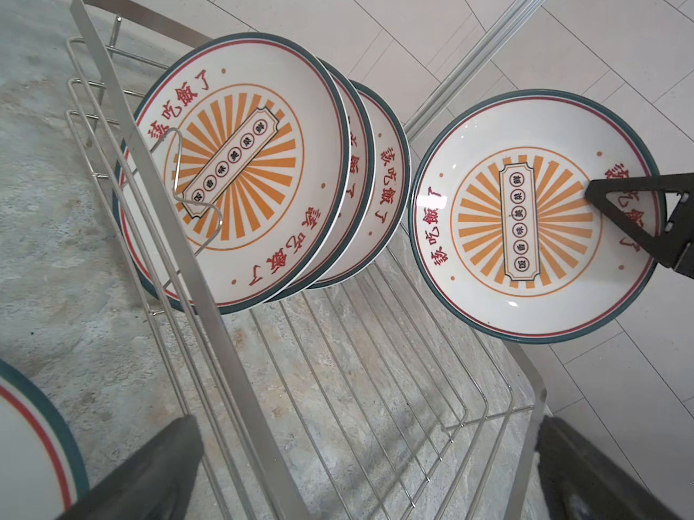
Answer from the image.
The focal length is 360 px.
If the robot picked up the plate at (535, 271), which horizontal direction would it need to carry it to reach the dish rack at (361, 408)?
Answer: Left.
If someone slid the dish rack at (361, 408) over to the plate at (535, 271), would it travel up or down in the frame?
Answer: Up.
